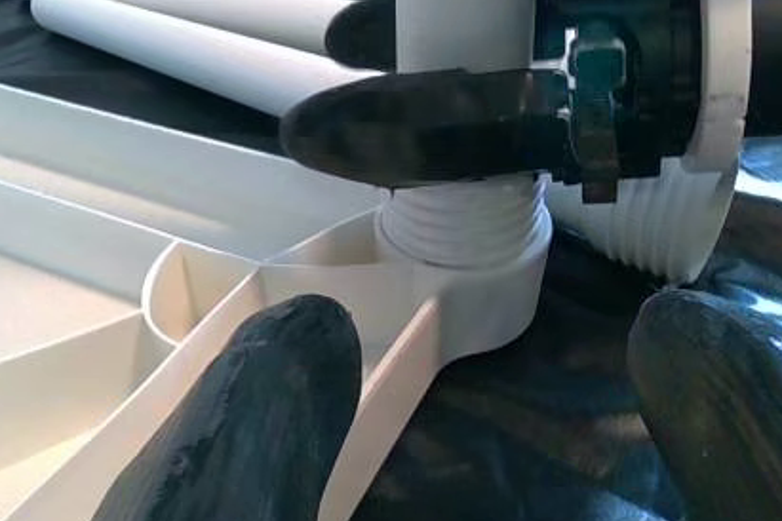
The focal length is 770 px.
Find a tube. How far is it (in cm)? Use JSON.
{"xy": [267, 77], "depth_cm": 32.2}
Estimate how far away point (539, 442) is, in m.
0.21
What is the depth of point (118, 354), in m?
0.21
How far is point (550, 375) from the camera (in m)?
0.23
